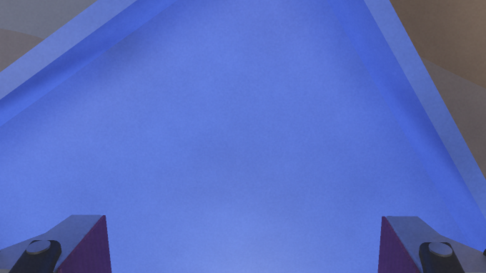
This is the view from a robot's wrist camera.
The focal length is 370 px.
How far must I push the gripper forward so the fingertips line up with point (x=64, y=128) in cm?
3.9
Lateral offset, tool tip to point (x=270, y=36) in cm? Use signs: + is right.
0.8
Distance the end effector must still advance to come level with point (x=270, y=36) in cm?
4.0
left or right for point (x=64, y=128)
left
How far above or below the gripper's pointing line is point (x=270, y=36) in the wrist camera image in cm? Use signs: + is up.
5.7
